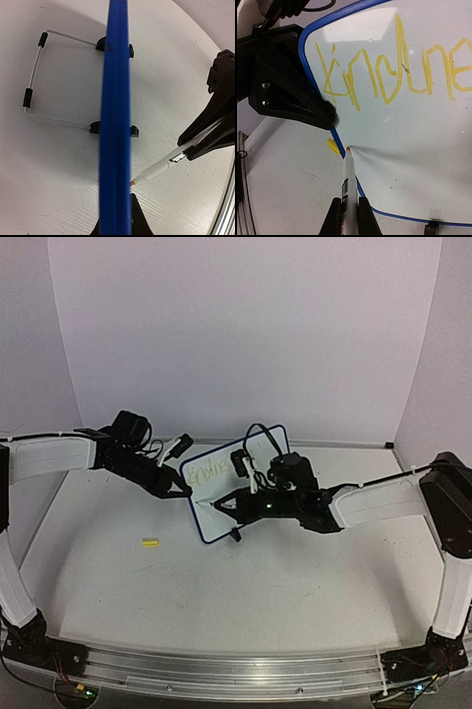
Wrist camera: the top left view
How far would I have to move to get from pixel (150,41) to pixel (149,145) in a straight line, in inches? 9.6 inches
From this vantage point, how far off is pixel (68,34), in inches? 10.9 inches
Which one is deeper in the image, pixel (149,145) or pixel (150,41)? pixel (150,41)
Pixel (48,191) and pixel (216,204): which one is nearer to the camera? pixel (48,191)
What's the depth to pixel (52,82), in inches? 9.4 inches
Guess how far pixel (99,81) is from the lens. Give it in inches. 10.8 inches
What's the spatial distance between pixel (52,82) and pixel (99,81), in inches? 3.1 inches
